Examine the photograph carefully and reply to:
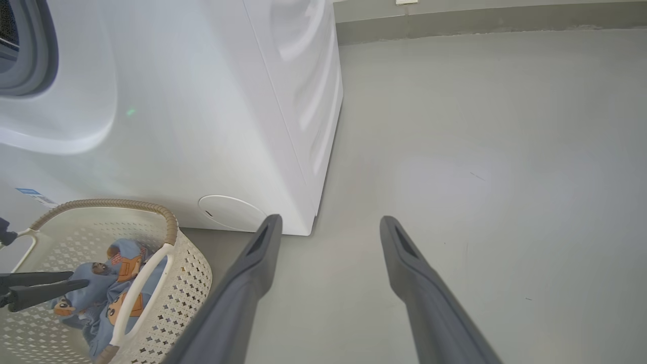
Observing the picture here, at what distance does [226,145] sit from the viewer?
25.7cm

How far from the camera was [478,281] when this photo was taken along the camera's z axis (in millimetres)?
340

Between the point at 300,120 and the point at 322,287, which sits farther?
the point at 322,287

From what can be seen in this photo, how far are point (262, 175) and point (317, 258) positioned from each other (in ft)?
0.592

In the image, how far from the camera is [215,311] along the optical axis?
61 mm

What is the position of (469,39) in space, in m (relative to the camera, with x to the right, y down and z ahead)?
(0.463, -0.504, 0.750)

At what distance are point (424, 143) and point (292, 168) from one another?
1.105ft

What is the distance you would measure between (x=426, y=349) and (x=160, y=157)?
0.328 m

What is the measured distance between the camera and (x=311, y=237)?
0.431 metres

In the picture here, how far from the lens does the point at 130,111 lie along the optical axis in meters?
0.240

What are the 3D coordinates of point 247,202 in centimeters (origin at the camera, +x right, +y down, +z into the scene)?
(-10.1, 0.2, 34.4)

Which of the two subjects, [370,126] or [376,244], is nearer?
[376,244]

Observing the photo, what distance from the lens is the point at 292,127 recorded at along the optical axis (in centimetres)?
30.6

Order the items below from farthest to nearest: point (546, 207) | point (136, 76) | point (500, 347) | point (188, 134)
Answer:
point (546, 207) > point (500, 347) > point (188, 134) > point (136, 76)

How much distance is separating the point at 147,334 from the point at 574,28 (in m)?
1.249

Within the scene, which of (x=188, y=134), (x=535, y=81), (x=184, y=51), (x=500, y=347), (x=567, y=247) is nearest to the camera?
(x=184, y=51)

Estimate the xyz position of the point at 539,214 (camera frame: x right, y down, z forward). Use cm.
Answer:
(34.7, 2.1, 38.1)

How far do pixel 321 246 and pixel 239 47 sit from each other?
0.305 meters

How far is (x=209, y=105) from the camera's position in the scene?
8.67 inches

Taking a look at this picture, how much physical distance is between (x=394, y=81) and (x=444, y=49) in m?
0.224

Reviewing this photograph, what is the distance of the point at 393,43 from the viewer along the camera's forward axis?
0.815 meters

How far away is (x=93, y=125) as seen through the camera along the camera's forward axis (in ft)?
0.932

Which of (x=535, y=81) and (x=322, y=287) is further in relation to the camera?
(x=535, y=81)
